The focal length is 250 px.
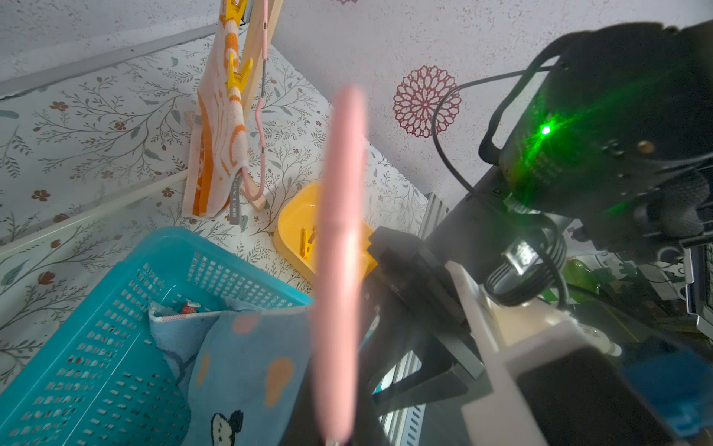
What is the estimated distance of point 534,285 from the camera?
131 millimetres

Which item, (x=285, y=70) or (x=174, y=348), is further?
(x=285, y=70)

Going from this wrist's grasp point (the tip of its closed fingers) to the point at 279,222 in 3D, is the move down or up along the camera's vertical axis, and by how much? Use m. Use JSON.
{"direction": "up", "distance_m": 0.048}

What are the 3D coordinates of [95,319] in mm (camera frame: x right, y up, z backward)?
(-242, -92, -247)

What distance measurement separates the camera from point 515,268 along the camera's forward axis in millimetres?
139

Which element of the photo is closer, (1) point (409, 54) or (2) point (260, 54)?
(2) point (260, 54)

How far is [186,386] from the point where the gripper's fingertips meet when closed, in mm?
338

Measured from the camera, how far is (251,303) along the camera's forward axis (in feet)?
1.19

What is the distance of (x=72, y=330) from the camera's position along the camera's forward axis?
23.1cm

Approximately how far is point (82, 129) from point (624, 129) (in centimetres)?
59.0

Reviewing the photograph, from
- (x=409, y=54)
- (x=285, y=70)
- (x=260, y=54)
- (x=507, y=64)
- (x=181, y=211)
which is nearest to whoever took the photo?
(x=260, y=54)

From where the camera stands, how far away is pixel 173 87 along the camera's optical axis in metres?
0.49

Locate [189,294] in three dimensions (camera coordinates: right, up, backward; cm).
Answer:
(-21.8, -10.1, -36.4)

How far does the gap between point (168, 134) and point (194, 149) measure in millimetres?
55

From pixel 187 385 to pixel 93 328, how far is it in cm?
13.5

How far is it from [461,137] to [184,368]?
0.75 metres

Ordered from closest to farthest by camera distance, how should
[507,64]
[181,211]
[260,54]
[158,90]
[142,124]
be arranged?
1. [260,54]
2. [181,211]
3. [142,124]
4. [158,90]
5. [507,64]

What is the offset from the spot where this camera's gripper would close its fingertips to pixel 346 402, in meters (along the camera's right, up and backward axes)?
(0.002, 0.006, 0.030)

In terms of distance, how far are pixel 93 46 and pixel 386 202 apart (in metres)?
0.66

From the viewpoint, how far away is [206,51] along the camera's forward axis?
1.879ft

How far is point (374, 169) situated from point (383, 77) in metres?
0.23

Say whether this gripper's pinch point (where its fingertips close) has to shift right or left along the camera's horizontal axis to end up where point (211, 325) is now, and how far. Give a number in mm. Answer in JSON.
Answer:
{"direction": "left", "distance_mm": 170}

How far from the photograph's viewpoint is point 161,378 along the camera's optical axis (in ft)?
1.03

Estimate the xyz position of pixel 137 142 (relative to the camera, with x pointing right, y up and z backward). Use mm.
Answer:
(-335, 123, -414)

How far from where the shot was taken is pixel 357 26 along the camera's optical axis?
627mm

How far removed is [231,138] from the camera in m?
0.27

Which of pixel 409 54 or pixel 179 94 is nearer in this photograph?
pixel 179 94
